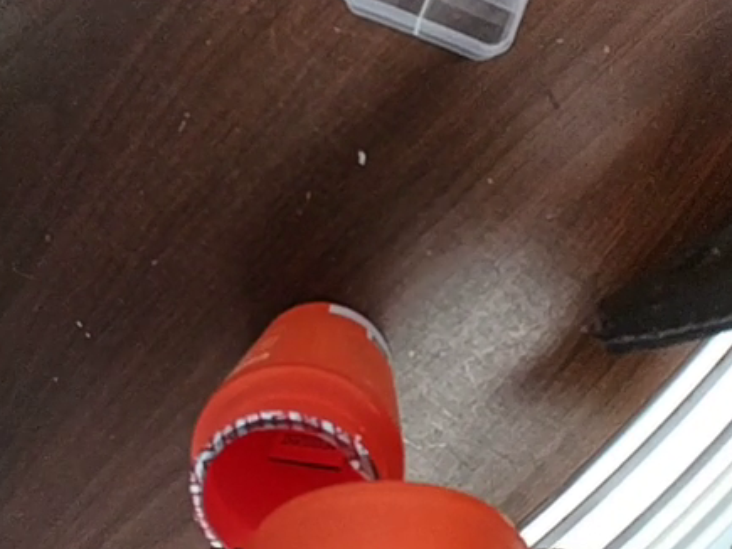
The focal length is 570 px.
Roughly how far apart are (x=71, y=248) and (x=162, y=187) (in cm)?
4.7

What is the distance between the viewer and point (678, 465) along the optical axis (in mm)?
218

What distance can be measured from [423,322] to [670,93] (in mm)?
138

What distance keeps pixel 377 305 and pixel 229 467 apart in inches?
4.20

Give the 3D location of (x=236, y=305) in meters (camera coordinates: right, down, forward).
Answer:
(-0.049, 0.012, 0.212)

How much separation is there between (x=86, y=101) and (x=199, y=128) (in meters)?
0.051

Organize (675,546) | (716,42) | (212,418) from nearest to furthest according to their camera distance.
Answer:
(212,418)
(716,42)
(675,546)

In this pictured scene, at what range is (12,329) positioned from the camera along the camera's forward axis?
215 mm

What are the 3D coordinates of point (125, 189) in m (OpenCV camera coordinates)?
(-0.094, -0.033, 0.207)

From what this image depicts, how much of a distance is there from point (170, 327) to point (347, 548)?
16.2 cm

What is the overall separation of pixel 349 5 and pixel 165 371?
159 millimetres

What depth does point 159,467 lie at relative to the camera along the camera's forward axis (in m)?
0.221

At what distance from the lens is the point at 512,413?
0.217 metres

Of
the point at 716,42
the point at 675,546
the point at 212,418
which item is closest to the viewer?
the point at 212,418

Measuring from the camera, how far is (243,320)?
0.213m

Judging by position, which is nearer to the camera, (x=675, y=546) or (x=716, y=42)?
(x=716, y=42)

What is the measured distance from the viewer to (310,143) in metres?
0.205

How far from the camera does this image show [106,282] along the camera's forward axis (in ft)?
0.695

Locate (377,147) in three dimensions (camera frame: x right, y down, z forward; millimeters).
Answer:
(4, -47, 205)

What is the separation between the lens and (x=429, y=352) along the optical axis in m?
0.214

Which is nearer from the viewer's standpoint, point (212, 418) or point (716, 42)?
point (212, 418)

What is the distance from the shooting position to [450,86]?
202 mm
